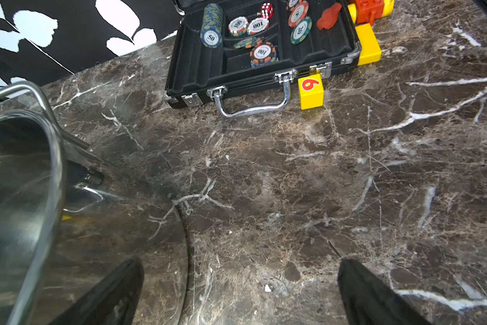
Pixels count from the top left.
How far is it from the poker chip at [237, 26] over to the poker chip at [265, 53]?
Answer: Approximately 4.4 inches.
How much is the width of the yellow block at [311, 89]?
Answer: Close to 1.1 inches.
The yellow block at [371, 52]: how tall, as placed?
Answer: It stands 1.0 inches high.
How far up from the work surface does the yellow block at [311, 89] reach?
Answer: It stands 1.4 inches high.
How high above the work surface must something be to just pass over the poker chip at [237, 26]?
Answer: Its top is 0.8 inches up.
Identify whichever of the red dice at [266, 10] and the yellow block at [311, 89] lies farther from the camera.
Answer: Looks like the red dice.
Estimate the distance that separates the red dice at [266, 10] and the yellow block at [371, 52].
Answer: It's about 7.4 inches.
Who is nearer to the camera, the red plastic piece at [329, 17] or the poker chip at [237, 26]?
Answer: Pretty sure it's the red plastic piece.
